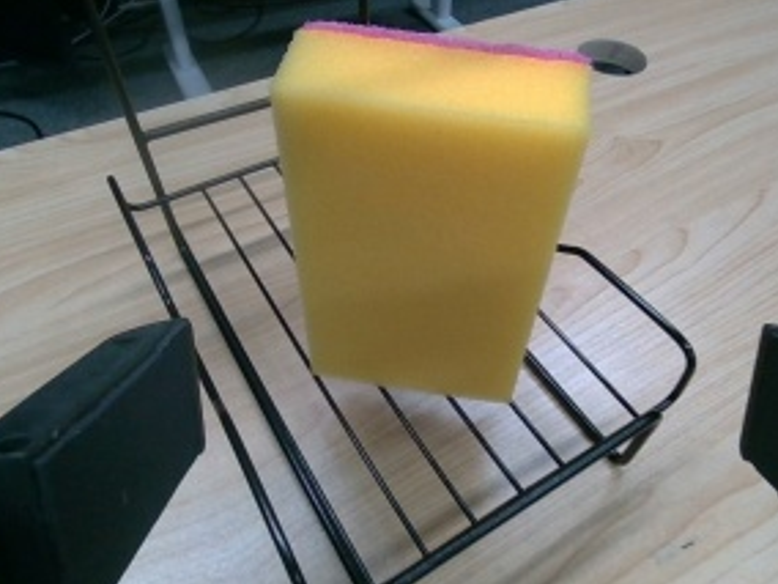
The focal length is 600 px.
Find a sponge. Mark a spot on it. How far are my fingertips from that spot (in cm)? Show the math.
Where the fingertips would meet: pixel (465, 344), depth ≈ 11.2 cm
Sponge: pixel (434, 215), depth ≈ 14.4 cm
Forward = object depth - fingertip depth = 14.4 - 11.2 = 3.2 cm
Right of the fingertips ≈ -0.4 cm
Down from the fingertips ≈ -2.9 cm
Distance = sqrt(forward^2 + right^2 + down^2) = sqrt(3.2^2 + (-0.4)^2 + (-2.9)^2) = 4.3 cm
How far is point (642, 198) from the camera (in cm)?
32.9
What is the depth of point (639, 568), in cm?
20.6
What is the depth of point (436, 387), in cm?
19.9
